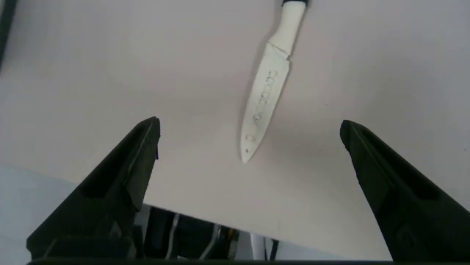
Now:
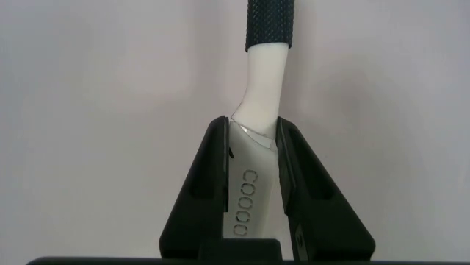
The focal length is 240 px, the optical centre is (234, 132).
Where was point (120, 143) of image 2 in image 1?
[169, 44]
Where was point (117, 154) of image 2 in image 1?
[168, 52]
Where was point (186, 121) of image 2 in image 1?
[216, 26]
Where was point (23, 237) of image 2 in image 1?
[112, 108]
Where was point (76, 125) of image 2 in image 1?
[138, 33]
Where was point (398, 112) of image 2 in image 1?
[384, 10]
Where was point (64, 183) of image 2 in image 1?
[134, 73]
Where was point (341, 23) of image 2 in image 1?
out of view
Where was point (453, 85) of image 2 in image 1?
out of view
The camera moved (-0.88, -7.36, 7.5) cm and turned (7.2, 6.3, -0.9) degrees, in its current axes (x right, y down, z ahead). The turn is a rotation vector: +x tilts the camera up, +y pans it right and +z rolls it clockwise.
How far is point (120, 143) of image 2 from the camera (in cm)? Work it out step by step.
Match in image 1: (169, 44)
Lens distortion: small
Corrected for the turn = (169, 44) rotated by (-7.2, -6.3, 0.9) degrees = (144, 73)
Disparity in y = 73 - 143 = -70 px
Pixels from centre = 73 - 132 = -59 px
Depth = (focal length · move down - pixels from centre · move ahead) / disparity = (240 · (-7.36) - (-59) · 7.5) / (-70) = (-1766.4 - (-442.5)) / (-70) = -1323.9 / (-70) = 18.9 cm
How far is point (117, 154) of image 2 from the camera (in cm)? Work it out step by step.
Match in image 1: (168, 52)
Lens distortion: small
Corrected for the turn = (168, 52) rotated by (-7.2, -6.3, 0.9) degrees = (142, 81)
Disparity in y = 81 - 154 = -73 px
Pixels from centre = 81 - 132 = -51 px
Depth = (focal length · move down - pixels from centre · move ahead) / disparity = (240 · (-7.36) - (-51) · 7.5) / (-73) = (-1766.4 - (-382.5)) / (-73) = -1383.9 / (-73) = 19.0 cm
